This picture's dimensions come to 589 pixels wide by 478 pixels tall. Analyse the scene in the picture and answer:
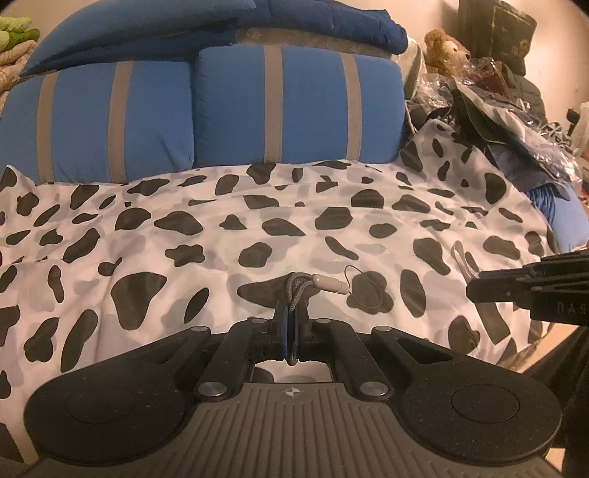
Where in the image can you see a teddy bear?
[444, 47]

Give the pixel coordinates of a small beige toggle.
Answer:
[330, 283]

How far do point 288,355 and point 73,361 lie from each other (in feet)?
0.933

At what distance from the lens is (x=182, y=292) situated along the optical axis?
0.325 m

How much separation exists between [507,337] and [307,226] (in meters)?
0.417

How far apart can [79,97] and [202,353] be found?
70.9 centimetres

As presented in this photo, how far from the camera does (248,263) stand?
39.0cm

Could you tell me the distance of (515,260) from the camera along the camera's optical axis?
406 mm

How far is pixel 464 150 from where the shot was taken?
607 millimetres

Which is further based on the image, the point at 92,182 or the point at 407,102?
the point at 407,102

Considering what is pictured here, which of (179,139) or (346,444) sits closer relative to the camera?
(346,444)

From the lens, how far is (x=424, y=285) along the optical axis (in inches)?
14.38

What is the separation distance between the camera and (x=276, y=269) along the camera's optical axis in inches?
15.10

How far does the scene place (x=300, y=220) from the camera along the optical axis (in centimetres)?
49.5

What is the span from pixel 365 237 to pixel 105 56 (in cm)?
75.3

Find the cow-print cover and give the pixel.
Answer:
(294, 227)

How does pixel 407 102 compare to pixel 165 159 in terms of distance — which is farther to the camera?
pixel 407 102

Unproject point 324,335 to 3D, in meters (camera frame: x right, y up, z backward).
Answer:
(0.012, -0.035, -0.102)

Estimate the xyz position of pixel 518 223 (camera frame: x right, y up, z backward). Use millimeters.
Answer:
(522, 48, -468)

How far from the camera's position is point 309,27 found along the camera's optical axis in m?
0.599
